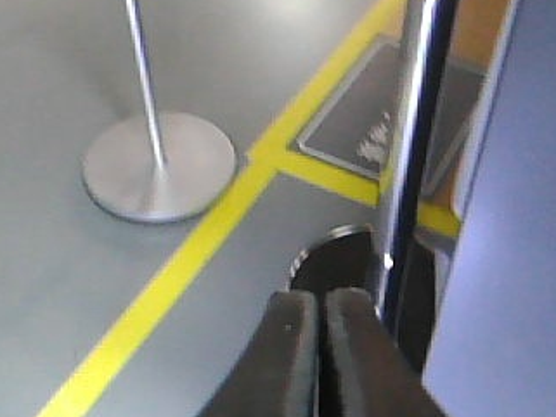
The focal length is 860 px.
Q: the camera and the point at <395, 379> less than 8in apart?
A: yes
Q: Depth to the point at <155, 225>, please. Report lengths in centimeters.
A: I'd estimate 150.4cm.
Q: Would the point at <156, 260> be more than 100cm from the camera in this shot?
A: yes
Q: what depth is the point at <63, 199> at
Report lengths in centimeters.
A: Roughly 154.8cm from the viewpoint.
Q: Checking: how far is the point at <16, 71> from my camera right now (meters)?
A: Depth: 1.815m.
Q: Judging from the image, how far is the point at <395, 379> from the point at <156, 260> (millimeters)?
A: Roughly 1372mm in a straight line.
